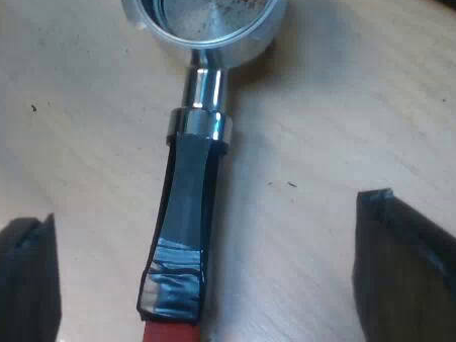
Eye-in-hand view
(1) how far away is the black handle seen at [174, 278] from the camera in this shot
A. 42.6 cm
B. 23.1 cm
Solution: B.
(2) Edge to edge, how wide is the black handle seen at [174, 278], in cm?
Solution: 2.1 cm.
